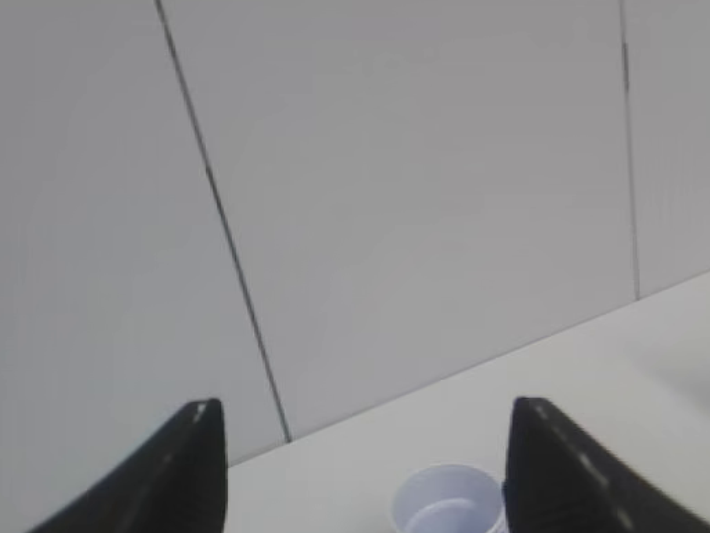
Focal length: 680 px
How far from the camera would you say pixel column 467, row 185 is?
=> The depth is 62.9 cm.
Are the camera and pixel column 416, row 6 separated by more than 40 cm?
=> yes
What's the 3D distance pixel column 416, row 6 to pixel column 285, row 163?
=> The distance is about 16.8 cm.
